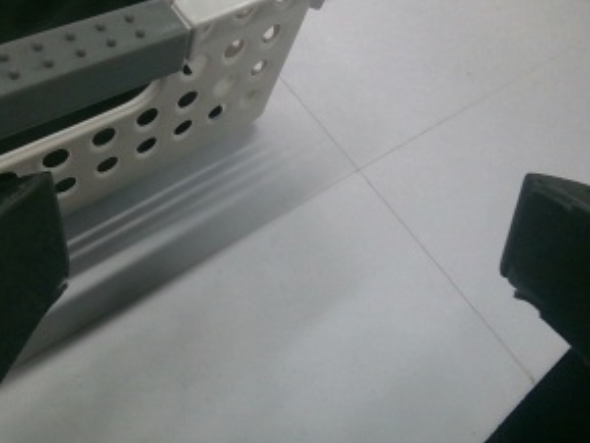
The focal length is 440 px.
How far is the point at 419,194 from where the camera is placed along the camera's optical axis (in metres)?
0.197

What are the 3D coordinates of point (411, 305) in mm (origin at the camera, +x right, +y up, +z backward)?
(44, -32, -172)

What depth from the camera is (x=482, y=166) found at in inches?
8.47

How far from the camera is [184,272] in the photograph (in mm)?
153

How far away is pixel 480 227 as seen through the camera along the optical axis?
19.8cm

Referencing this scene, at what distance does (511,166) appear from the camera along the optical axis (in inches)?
8.67

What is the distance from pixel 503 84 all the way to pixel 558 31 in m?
0.076

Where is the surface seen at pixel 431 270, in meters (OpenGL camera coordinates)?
(0.054, -0.020, -0.181)

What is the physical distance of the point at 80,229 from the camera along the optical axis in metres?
0.149

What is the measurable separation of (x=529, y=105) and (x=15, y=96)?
24.6 cm

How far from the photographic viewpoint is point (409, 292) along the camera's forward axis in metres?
0.174

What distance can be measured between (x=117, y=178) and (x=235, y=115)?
0.050m

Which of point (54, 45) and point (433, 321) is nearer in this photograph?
point (54, 45)

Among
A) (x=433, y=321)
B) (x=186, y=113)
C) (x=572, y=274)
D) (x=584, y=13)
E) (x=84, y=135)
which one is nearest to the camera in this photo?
(x=572, y=274)

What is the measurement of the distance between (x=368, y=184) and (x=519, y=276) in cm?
10.8

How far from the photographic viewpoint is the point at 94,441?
12.2 cm

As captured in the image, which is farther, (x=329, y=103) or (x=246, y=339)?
(x=329, y=103)

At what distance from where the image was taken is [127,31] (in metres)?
0.086

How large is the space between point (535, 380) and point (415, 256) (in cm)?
6.3

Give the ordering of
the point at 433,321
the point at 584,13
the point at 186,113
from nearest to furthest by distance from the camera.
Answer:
1. the point at 186,113
2. the point at 433,321
3. the point at 584,13

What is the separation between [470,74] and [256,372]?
7.59 inches

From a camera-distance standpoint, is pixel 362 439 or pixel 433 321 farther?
pixel 433 321

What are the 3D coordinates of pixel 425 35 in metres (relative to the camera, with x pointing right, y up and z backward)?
(0.071, 0.102, -0.250)
